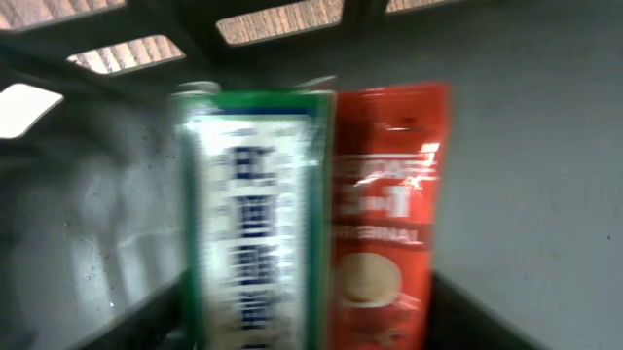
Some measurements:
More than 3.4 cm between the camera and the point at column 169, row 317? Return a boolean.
true
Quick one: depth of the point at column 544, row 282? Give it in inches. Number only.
4.2
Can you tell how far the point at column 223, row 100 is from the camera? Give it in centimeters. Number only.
6.7
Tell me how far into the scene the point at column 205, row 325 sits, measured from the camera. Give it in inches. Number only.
2.8
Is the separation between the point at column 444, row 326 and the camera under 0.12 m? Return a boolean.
true
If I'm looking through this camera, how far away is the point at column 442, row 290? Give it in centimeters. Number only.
7.9
